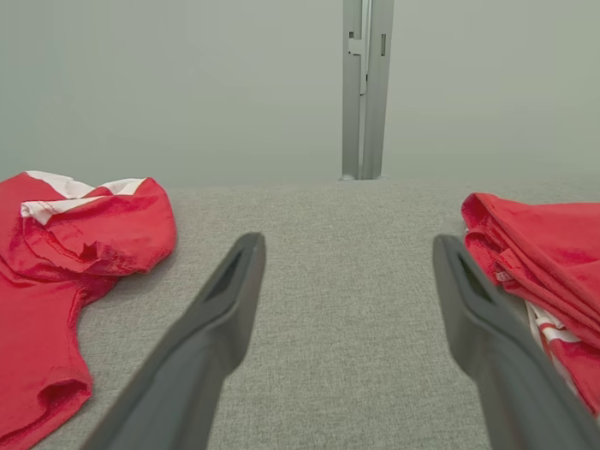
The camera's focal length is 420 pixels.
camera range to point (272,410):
22.6 cm
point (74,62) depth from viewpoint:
70.9 cm
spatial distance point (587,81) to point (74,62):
92.5 cm
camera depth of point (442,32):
70.3 cm
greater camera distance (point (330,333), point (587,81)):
point (587,81)
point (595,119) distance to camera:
79.7 cm
